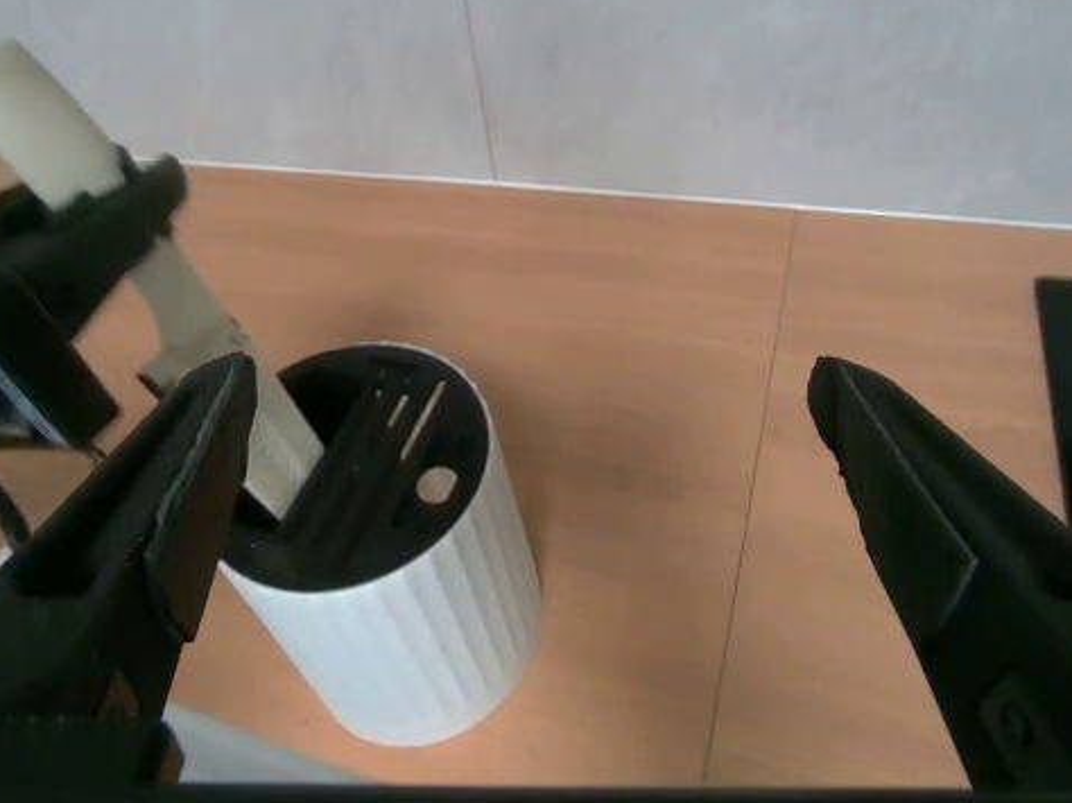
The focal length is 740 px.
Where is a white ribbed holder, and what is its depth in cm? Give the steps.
Location: (408, 645)
Edge pixels: (305, 677), (519, 521)
Apparent size = sqrt((519 - 305)^2 + (677 - 521)^2) = 265 px
True size ≈ 14.0 cm
Distance = focal length * true size / apparent size = 740 * 14.0 / 265 = 39.1 cm
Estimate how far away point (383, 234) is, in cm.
82.8
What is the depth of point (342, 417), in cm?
40.2
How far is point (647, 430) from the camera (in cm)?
59.4
